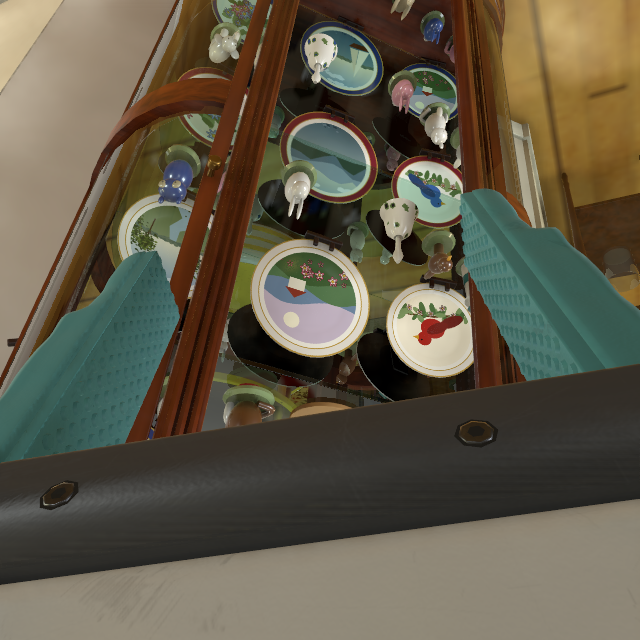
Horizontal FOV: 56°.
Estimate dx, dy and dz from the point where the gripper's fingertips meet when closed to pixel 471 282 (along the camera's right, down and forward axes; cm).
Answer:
(20.1, -3.0, 60.4)

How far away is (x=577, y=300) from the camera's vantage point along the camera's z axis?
10.9 cm

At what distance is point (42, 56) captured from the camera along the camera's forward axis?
1.17 meters

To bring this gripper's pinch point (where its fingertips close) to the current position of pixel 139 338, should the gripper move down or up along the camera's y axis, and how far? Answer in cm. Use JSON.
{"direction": "down", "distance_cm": 2.4}

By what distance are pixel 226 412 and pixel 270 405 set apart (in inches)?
1.88

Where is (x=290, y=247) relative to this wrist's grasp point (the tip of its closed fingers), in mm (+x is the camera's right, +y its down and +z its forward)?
(-45, -98, 783)

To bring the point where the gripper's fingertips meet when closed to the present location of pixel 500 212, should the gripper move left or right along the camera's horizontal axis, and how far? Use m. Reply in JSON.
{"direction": "right", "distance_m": 0.049}

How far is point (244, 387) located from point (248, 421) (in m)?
0.04

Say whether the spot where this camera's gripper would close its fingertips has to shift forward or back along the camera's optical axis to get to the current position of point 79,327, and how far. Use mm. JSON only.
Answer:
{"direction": "back", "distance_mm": 43}

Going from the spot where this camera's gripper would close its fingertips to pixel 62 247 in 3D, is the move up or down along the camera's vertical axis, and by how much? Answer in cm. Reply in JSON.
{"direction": "up", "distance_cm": 8.3}

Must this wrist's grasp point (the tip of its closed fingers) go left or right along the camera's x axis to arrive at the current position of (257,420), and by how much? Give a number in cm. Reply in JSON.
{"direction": "left", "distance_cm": 6.3}

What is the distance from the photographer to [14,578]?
65mm

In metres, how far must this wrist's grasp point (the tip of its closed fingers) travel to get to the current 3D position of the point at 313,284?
0.79

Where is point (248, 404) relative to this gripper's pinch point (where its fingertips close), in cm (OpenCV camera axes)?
(-7.4, 10.9, 45.2)

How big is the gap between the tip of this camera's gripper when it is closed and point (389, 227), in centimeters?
73.1

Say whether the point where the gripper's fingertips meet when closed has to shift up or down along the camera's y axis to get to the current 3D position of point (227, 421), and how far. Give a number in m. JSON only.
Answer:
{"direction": "down", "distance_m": 0.126}

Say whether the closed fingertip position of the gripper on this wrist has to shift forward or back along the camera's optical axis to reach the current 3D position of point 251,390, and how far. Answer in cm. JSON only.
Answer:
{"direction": "forward", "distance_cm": 44.8}

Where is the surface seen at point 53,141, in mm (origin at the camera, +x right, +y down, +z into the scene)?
(-476, -319, 1072)

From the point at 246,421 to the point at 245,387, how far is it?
0.119 feet

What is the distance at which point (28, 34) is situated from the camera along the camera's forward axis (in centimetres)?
123.0
